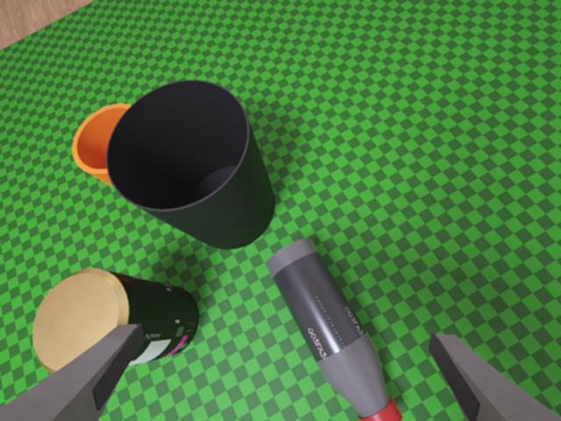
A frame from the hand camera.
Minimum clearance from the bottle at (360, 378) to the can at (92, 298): 0.079 m
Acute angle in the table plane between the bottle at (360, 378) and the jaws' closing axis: 60°
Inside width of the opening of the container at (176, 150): 0.103 m
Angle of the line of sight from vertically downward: 21°
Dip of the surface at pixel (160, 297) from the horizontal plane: 90°
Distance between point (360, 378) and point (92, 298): 0.193 m
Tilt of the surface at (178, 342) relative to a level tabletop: 90°
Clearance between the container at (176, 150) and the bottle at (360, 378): 0.033 m
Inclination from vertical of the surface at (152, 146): 1°
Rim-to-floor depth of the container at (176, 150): 0.130 m
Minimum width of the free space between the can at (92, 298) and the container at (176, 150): 0.046 m
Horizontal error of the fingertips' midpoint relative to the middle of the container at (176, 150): 0.150 m
